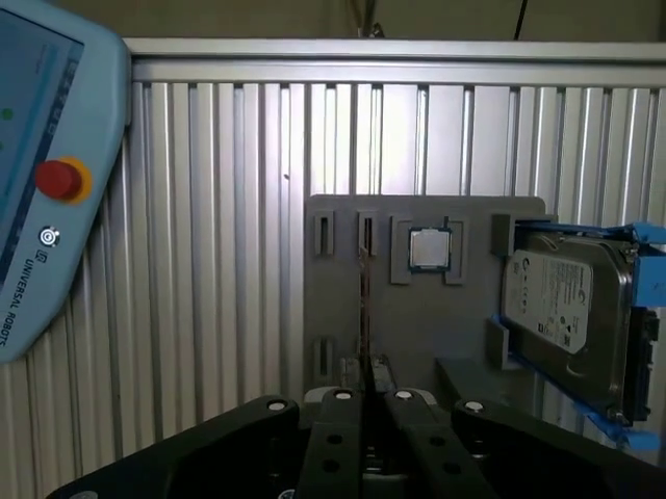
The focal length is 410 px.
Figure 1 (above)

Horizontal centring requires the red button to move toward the right.
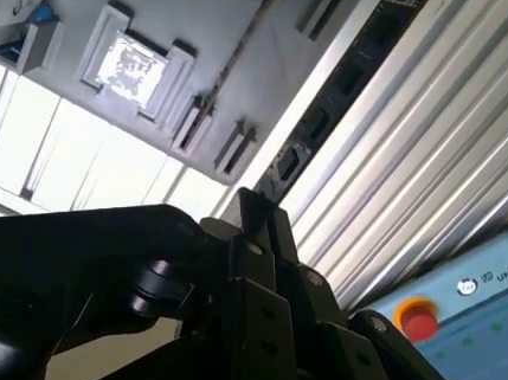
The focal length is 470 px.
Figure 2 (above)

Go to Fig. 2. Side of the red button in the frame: right.
